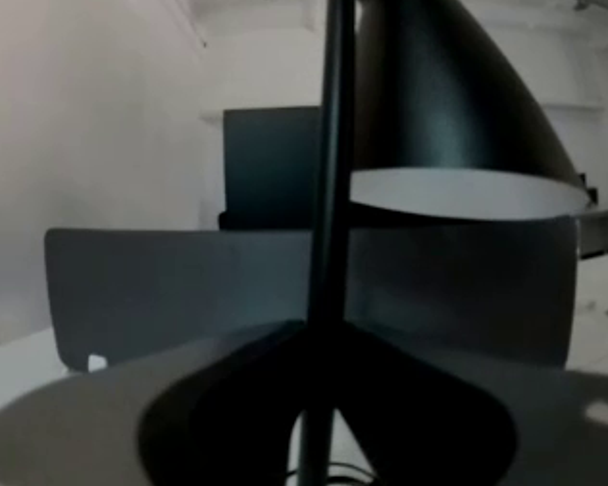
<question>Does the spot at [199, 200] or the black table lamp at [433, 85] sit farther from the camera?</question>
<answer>The spot at [199, 200]</answer>
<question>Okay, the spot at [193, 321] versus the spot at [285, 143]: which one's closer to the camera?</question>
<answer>The spot at [193, 321]</answer>
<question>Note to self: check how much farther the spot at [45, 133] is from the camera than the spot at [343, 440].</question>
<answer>Roughly 777 millimeters</answer>
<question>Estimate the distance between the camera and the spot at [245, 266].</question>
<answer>Roughly 366 millimeters</answer>
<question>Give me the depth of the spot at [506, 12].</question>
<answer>Roughly 2414 millimeters</answer>
